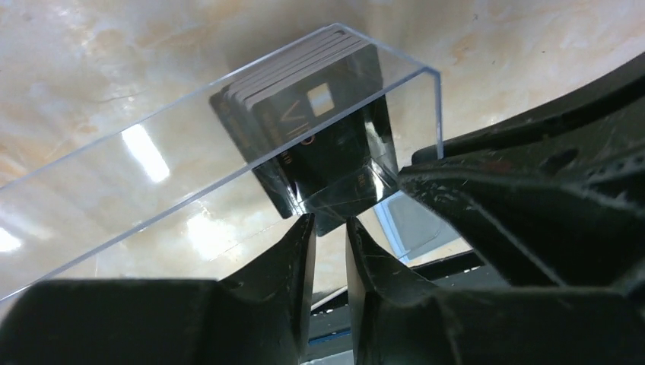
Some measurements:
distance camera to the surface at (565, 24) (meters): 0.17
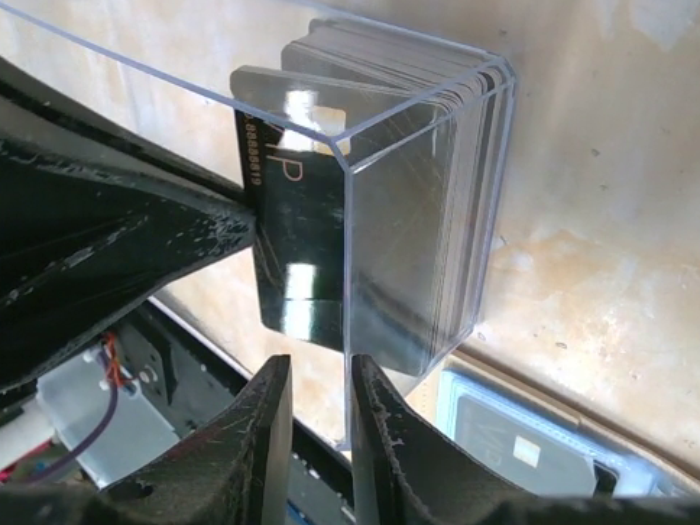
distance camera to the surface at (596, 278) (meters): 0.16
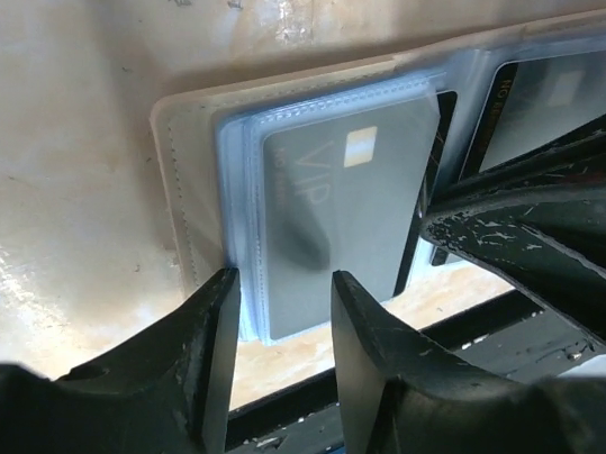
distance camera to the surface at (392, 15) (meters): 0.12
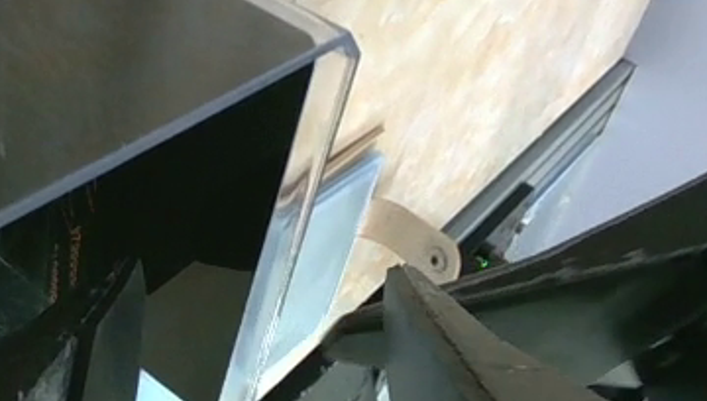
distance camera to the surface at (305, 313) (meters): 0.35
